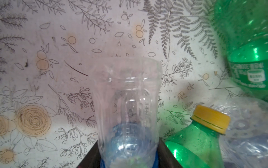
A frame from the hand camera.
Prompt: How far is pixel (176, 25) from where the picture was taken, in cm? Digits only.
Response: 11.7

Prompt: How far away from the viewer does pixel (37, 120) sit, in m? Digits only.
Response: 0.115

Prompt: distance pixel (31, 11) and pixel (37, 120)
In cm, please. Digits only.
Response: 11.4

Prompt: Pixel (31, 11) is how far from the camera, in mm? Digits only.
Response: 99

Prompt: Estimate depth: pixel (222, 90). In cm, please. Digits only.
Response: 13.7

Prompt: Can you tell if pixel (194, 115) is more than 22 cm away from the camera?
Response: No.

